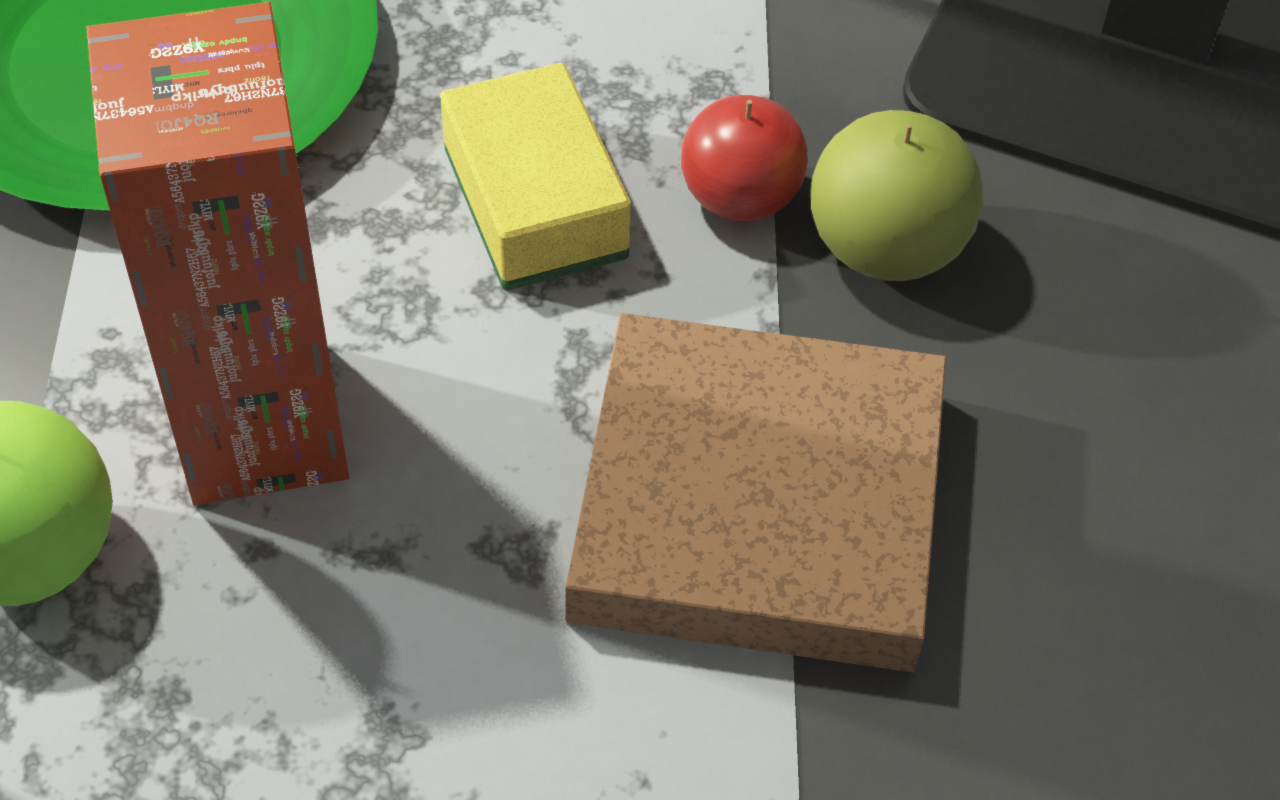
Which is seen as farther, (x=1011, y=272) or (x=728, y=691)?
(x=1011, y=272)

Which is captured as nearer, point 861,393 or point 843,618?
point 843,618

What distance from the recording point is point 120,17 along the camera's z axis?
3.451ft

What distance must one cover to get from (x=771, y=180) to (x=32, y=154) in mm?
354

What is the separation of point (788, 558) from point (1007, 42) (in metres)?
0.345

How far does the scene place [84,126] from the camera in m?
1.008

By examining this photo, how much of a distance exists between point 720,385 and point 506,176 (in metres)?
0.146

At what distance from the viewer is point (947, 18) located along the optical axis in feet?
3.472

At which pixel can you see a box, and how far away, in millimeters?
[218, 246], 756 millimeters

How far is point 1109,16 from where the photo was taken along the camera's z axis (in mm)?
1044

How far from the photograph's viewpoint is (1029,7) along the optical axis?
3.492 ft

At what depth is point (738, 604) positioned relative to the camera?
0.830m

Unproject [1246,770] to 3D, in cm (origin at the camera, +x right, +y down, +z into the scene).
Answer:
(24.3, 14.8, 82.6)

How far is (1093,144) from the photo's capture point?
3.312ft

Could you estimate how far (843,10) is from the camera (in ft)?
3.524

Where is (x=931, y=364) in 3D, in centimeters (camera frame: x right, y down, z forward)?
(12.7, -1.6, 90.3)

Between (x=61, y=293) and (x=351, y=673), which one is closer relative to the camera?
(x=351, y=673)

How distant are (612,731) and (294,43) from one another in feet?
1.350
